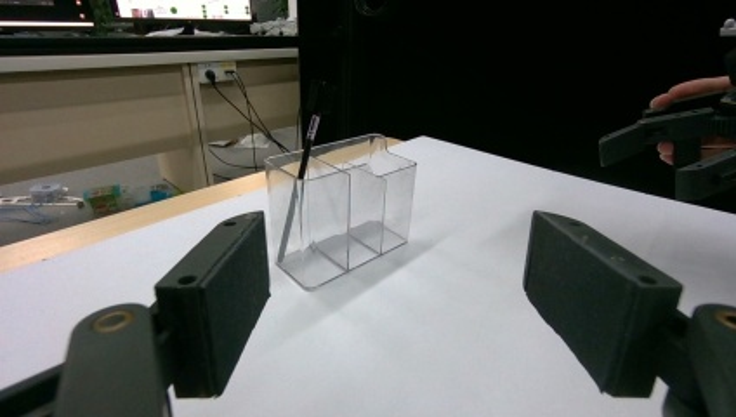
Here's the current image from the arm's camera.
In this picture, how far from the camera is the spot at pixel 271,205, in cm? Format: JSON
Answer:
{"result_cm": 31.6}
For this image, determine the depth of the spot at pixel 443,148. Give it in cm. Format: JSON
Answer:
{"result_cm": 68.6}
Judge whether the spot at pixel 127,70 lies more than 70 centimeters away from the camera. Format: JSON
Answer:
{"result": true}
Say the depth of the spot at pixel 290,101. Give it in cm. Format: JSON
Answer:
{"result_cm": 194.5}
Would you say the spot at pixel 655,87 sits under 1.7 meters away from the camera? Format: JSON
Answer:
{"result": true}
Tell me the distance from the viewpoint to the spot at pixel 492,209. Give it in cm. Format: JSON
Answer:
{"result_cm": 47.2}
